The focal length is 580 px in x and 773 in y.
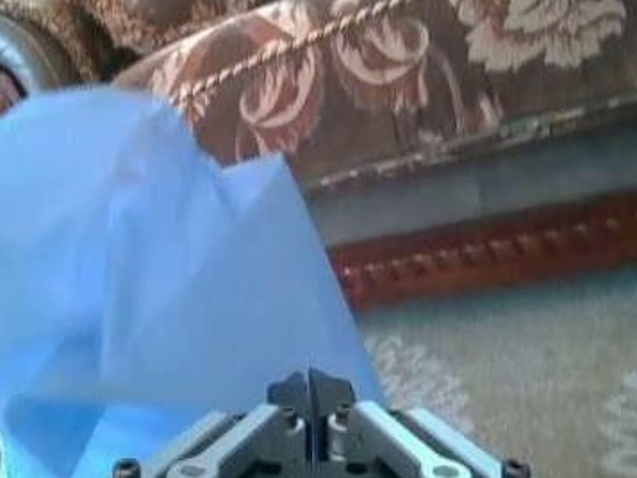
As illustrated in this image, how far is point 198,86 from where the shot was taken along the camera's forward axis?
874mm

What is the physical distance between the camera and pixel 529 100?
30.03 inches

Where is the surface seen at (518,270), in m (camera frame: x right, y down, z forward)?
(0.298, 0.034, 0.901)

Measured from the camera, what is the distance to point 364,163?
83.6cm

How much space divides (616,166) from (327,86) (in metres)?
0.415

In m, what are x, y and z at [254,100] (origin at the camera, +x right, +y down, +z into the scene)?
(-0.096, -0.155, 0.851)

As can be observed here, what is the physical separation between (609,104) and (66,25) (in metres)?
0.872

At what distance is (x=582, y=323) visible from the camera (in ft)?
3.049

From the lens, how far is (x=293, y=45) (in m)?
0.830

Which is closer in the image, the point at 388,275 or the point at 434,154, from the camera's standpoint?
the point at 434,154

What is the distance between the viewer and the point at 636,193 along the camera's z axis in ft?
2.808

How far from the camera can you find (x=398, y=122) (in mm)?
806

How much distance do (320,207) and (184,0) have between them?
0.389m

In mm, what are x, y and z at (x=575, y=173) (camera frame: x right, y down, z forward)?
(366, -71, 858)

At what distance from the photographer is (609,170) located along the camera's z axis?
2.786 ft

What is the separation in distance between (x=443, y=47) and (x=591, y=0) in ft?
0.583

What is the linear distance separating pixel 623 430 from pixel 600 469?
64 millimetres

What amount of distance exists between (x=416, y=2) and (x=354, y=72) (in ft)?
0.353

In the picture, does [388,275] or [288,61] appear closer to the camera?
[288,61]

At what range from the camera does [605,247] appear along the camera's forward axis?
0.871m
